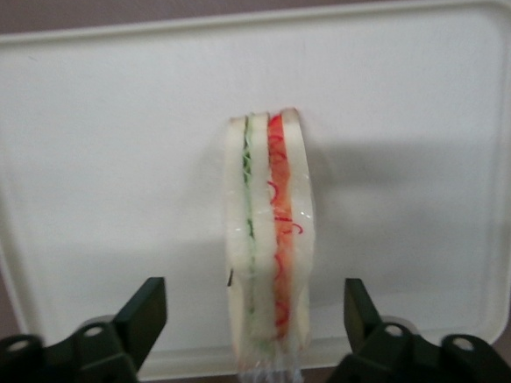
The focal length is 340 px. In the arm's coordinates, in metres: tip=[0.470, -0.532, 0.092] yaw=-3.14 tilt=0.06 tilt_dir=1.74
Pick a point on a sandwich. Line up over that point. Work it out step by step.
Sandwich: pixel (267, 243)
Spot straight below the gripper: (257, 283)
Gap right in the picture ≈ 0.005 m
Gap up in the picture ≈ 0.017 m
Picture right, in the arm's axes = (cos(yaw), sin(yaw)) = (cos(-3.14), sin(-3.14)) = (-1.000, -0.002)
Picture up, in the arm's axes = (-sin(yaw), cos(yaw)) = (0.002, -1.000)
Move = gap right · picture right + gap up · picture up = 0.005 · (-1.000, -0.002) + 0.017 · (0.002, -1.000) = (-0.005, -0.017) m
New position = tip + move = (0.470, -0.532) + (-0.005, -0.017) = (0.465, -0.549) m
Distance to move = √((-0.005)² + (-0.017)²) = 0.018 m
Lined up before the move (within 0.02 m)? 0.018 < 0.02, so yes
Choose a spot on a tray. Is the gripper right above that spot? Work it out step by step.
Tray: pixel (421, 95)
Spot straight below the gripper: (257, 283)
Gap right in the picture ≈ 0.107 m
Gap up in the picture ≈ 0.090 m
Picture right, in the arm's axes = (cos(yaw), sin(yaw)) = (cos(-3.14), sin(-3.14)) = (-1.000, -0.002)
Picture up, in the arm's axes = (-sin(yaw), cos(yaw)) = (0.002, -1.000)
Move = gap right · picture right + gap up · picture up = 0.107 · (-1.000, -0.002) + 0.090 · (0.002, -1.000) = (-0.107, -0.090) m
New position = tip + move = (0.470, -0.532) + (-0.107, -0.090) = (0.363, -0.622) m
Distance to move = √((-0.107)² + (-0.090)²) = 0.140 m
Lined up (within 0.02 m)? 0.140 ≥ 0.02, so no
